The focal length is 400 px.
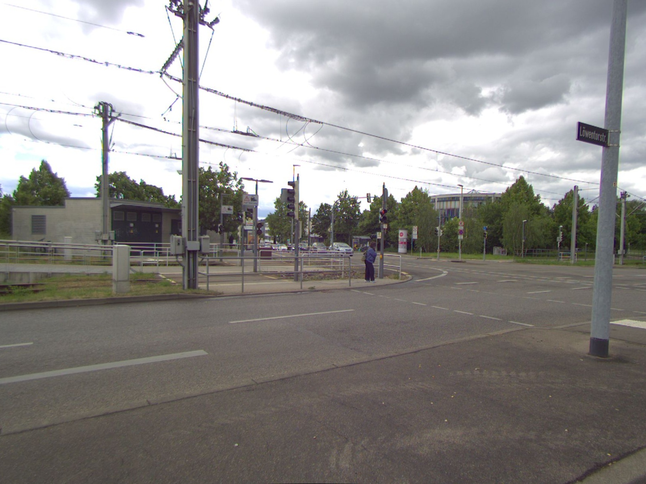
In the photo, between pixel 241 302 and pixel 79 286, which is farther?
pixel 79 286

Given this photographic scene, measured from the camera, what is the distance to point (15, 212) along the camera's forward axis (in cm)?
2841

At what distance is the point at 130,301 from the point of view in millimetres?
9057

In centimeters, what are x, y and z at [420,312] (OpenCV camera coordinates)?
(208, 144, 846)

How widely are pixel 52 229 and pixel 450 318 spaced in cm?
2924

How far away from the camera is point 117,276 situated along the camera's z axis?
10.0 m

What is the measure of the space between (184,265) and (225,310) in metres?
3.49

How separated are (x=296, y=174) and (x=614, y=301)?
1067 centimetres

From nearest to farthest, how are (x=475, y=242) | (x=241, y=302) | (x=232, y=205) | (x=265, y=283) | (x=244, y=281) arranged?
(x=241, y=302) < (x=265, y=283) < (x=244, y=281) < (x=232, y=205) < (x=475, y=242)

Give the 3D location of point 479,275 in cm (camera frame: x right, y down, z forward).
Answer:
(735, 151, 1886)

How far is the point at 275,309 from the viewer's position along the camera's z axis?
333 inches

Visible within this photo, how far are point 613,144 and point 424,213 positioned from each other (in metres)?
58.2

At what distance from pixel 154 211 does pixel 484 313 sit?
28.4 meters

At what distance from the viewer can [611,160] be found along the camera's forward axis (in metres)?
4.95

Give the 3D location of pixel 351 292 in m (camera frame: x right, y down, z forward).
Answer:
(0.82, 1.40, 11.46)

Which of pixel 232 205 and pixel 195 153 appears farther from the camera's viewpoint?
pixel 232 205

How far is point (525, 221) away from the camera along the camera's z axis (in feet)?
180

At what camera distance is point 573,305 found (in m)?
9.91

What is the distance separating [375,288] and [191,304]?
237 inches

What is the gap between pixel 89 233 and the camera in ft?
87.8

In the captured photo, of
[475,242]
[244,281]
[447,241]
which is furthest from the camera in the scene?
[447,241]

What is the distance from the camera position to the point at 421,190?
75.0m

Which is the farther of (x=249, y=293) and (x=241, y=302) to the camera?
(x=249, y=293)
